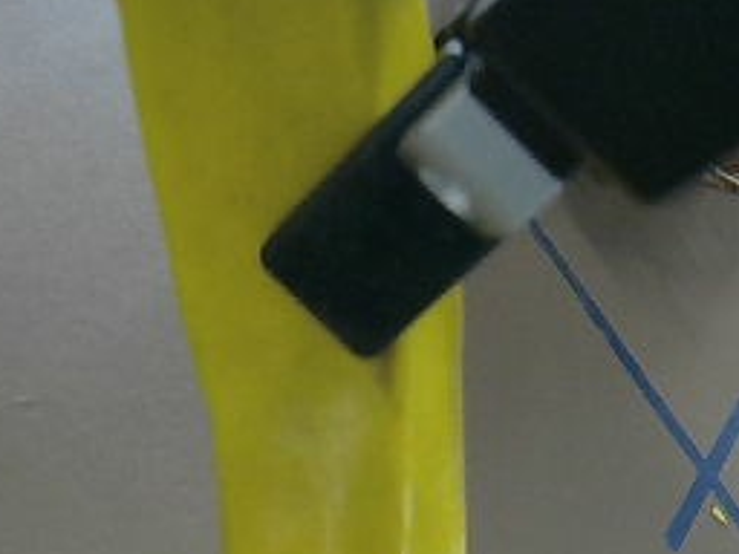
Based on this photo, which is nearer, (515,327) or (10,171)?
(10,171)

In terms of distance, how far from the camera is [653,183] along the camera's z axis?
0.144m

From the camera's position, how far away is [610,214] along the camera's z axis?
27.34 inches

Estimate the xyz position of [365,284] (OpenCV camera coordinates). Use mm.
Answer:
(-1, 1, 170)

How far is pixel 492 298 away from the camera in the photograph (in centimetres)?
59.9

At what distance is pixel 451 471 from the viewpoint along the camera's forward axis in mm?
196

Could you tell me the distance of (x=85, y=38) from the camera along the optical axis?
1.627 feet

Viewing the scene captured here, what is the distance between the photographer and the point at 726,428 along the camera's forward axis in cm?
68.8

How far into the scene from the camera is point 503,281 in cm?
60.9

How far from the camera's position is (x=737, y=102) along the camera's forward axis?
0.138m

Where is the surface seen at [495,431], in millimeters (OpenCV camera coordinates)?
(52, 64, 564)

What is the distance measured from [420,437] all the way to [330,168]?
0.041m

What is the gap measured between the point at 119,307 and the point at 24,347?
0.045 m

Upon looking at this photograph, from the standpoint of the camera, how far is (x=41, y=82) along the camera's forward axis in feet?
1.551

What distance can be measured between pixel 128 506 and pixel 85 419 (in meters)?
0.031

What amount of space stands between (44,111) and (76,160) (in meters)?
0.020

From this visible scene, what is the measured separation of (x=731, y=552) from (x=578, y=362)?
0.393 ft

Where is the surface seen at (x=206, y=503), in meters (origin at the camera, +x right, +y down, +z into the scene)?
(-0.054, 0.076, 0.445)

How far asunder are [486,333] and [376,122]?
0.423m
